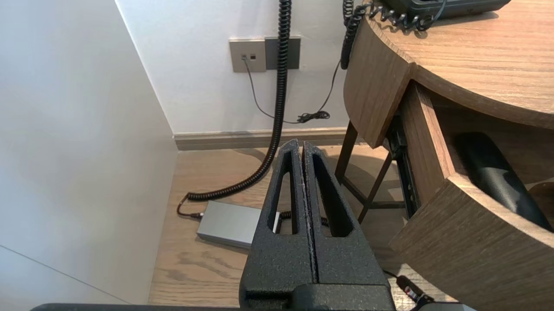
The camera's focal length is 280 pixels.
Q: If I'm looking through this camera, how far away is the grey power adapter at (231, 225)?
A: 72.0 centimetres
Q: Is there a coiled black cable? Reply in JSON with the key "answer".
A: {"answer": "yes"}
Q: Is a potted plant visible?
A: No, there's no potted plant.
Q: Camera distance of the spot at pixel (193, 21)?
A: 60.4 centimetres
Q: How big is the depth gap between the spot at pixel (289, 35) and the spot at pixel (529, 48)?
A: 26.6 centimetres
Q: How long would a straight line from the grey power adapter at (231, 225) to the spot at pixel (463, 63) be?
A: 59.0 centimetres
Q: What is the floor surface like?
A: Light brown wood-look flooring
